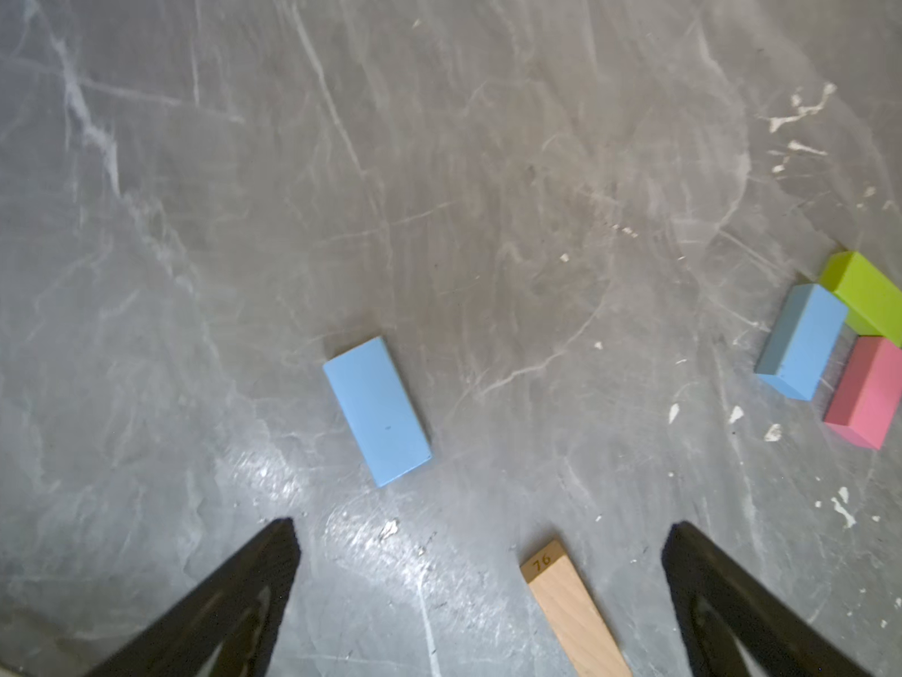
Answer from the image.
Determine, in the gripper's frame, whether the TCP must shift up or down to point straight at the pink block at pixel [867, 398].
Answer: Move down.
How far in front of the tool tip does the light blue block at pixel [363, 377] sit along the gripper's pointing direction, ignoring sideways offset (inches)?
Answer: The light blue block at pixel [363, 377]: 3.4 in.
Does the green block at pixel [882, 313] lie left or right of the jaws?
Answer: Right, I think.
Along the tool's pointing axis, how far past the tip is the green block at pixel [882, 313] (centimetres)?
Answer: 15.2 cm.
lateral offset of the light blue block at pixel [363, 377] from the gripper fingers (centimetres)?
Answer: Around 5.1 cm to the left.
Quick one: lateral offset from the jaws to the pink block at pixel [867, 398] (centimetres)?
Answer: Probably 24.2 cm to the right.
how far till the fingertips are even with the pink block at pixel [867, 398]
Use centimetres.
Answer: 12.6 cm.
